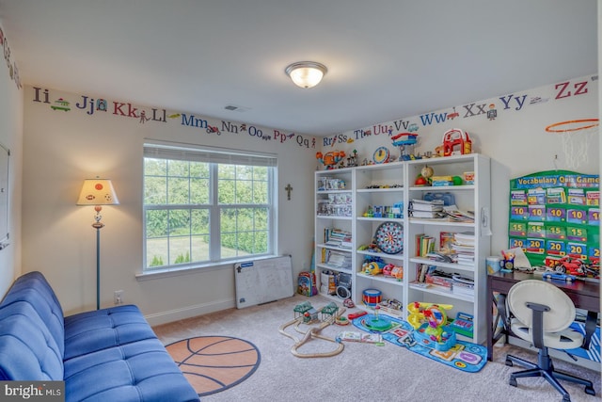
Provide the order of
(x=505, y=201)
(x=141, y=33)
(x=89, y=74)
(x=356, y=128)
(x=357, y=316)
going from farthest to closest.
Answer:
(x=356, y=128)
(x=357, y=316)
(x=505, y=201)
(x=89, y=74)
(x=141, y=33)

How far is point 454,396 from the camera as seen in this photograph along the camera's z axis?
215 cm

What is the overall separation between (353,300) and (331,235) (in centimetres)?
95

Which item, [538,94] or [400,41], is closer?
[400,41]

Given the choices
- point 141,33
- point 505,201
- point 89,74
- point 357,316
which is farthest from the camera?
point 357,316

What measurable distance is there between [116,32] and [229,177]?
88.3 inches

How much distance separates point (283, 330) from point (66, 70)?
115 inches

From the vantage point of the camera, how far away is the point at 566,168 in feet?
8.65

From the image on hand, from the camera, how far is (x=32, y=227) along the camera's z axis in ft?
9.09

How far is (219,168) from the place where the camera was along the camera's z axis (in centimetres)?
390

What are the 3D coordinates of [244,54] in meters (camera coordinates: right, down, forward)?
(-0.39, -1.00, 2.15)

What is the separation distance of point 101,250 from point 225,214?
1.36m

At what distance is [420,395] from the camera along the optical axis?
2.17 metres

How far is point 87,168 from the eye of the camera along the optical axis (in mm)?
3021

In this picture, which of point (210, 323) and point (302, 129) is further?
point (302, 129)

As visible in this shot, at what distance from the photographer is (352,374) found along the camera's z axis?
2.43 meters

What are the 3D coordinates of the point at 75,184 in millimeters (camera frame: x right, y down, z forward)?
(-2104, -149, 2957)

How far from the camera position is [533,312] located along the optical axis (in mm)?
2188

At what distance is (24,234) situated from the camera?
274 cm

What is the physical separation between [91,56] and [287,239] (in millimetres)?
2995

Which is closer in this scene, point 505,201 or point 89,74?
point 89,74

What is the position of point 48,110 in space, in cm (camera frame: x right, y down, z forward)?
(-225, -81, 283)

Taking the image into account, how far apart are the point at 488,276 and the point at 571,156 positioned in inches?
47.3
